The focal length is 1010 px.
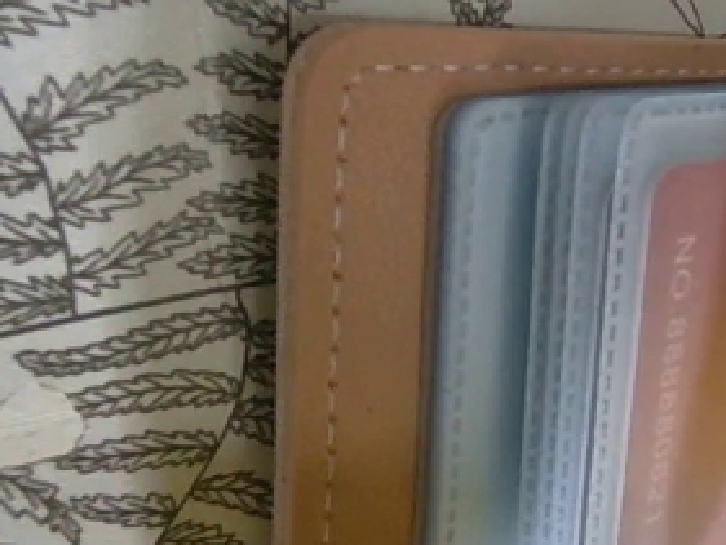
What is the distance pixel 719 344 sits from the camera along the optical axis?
0.304ft

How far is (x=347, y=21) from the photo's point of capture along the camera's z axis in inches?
3.13

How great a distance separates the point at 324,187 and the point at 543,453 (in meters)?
0.031

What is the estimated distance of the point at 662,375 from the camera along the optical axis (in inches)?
3.48

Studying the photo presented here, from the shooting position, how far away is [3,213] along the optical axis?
7.1 centimetres

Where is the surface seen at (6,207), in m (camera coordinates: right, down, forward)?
(-0.023, -0.004, 0.071)

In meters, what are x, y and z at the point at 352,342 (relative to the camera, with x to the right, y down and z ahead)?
(-0.001, 0.005, 0.079)

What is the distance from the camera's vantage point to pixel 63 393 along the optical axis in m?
0.076

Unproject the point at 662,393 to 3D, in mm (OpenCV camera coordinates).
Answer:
(27, 11, 89)

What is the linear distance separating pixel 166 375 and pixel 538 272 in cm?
3.0

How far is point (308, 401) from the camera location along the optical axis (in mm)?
79

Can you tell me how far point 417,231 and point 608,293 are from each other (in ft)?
0.055

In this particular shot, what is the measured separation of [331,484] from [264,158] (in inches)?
1.03

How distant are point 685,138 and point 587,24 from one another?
16mm

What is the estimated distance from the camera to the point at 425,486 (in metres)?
0.086

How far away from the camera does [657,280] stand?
0.278ft

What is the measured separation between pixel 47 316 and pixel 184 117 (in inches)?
0.66

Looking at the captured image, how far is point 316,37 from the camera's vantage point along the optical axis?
74mm
